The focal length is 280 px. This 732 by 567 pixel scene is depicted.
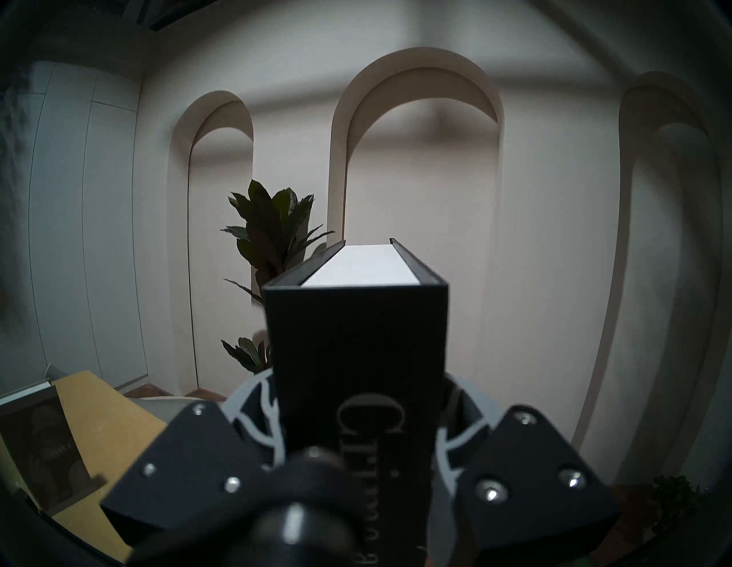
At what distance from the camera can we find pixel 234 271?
73.91 inches

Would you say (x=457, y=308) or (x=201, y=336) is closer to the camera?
(x=457, y=308)

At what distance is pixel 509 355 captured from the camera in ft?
3.89

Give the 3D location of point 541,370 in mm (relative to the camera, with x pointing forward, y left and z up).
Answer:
(1142, -786, -377)

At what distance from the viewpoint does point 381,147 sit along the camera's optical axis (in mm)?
1446

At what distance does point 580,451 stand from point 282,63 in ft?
8.79

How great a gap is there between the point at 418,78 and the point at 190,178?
1713 millimetres

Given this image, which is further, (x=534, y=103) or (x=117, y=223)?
(x=117, y=223)

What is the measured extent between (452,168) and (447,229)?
11.92 inches

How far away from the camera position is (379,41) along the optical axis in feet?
3.87

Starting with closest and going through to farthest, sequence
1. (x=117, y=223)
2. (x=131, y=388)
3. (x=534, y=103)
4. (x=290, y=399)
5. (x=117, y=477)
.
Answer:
(x=290, y=399) → (x=117, y=477) → (x=534, y=103) → (x=117, y=223) → (x=131, y=388)

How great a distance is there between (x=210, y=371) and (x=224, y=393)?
0.21 m

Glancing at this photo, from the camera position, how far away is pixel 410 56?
1.20 metres

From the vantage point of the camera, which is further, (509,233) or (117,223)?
(117,223)

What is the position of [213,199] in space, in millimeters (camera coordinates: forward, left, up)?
(1871, 1048, 603)

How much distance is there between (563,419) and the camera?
3.701 feet

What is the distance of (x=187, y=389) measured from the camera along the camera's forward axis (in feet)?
6.99

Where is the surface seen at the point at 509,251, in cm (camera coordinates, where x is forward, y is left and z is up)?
(113.2, -61.6, 14.1)

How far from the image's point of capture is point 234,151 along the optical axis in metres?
1.76

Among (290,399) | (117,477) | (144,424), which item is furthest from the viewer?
(144,424)

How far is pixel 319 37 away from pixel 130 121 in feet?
5.29

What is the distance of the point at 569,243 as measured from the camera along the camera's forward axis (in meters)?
1.04

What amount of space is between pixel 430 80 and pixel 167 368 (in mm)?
2670
